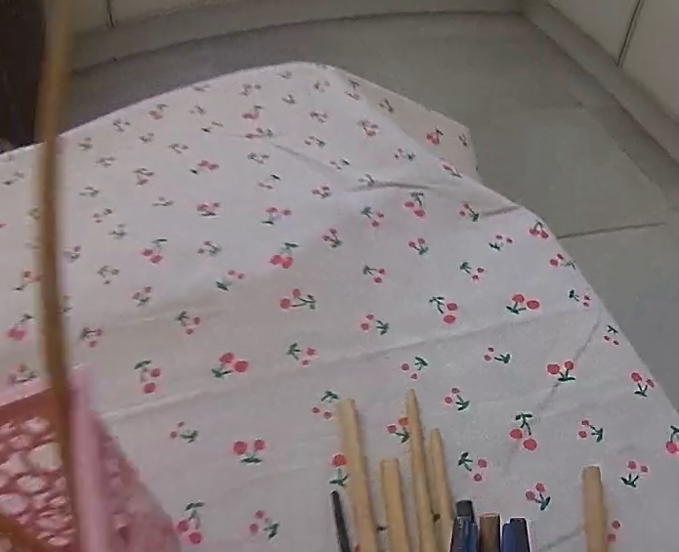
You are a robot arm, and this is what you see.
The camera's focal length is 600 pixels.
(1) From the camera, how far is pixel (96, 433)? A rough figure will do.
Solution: Pixel (96, 433) sits about 16 centimetres away.
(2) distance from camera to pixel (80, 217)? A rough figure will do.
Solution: I'd say 35 centimetres.
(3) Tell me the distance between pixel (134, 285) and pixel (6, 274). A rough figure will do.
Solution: Around 10 centimetres.
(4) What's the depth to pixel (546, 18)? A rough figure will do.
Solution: Close to 111 centimetres.
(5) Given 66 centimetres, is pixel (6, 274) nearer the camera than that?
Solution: Yep
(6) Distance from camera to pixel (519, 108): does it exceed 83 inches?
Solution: Nope
